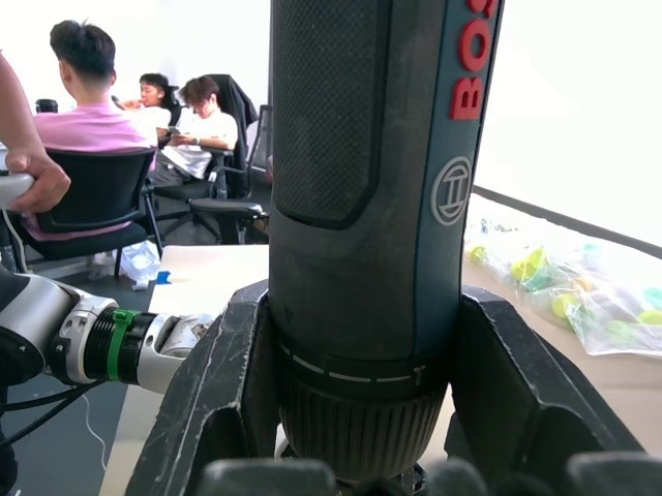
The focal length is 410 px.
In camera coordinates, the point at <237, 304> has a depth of 7.9 centimeters.
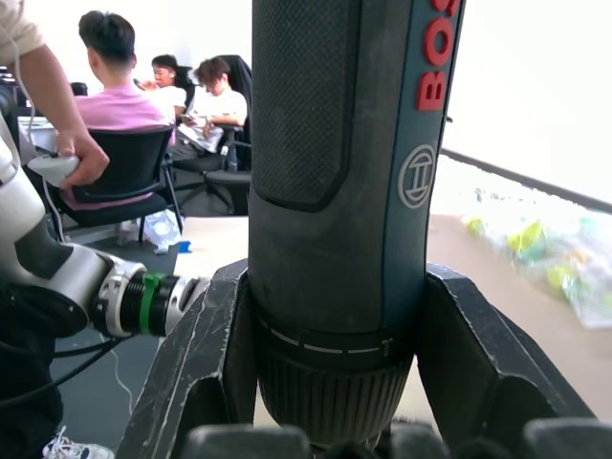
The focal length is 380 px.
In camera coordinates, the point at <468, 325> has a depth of 6.3 centimeters.
